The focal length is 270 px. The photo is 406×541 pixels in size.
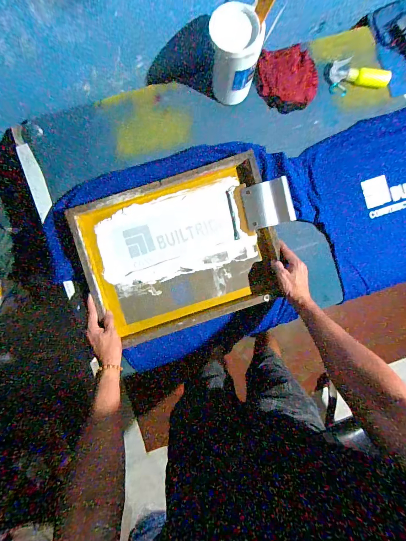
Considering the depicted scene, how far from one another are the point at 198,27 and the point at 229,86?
14.0 centimetres

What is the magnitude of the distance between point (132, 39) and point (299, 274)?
2.091ft

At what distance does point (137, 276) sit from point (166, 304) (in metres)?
0.102

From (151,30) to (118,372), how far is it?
73.9 centimetres

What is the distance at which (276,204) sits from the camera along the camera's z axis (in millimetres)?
606

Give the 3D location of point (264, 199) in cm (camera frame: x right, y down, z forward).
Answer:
(14.2, -16.2, 61.7)

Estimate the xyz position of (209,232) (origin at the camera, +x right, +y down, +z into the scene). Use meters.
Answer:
(0.015, -0.093, 0.668)

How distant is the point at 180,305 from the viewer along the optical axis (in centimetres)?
67.5

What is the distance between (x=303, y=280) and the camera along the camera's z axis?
590mm

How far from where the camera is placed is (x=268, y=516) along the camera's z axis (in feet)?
1.485

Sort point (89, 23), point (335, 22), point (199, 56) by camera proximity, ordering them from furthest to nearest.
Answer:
point (335, 22)
point (199, 56)
point (89, 23)

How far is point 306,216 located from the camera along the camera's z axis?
679 mm

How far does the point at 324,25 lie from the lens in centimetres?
68.4

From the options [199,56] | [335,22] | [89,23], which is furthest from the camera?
[335,22]

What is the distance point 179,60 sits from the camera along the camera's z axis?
634 mm

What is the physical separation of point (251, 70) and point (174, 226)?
1.264 ft

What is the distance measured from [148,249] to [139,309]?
15.2 centimetres

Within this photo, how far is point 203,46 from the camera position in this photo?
60.7 centimetres

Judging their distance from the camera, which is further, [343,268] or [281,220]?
[343,268]

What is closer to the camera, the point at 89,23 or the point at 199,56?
the point at 89,23

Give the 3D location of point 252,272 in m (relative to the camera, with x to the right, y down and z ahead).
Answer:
(0.123, 0.006, 0.672)

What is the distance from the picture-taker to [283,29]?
0.656m

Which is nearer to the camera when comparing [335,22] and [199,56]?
[199,56]
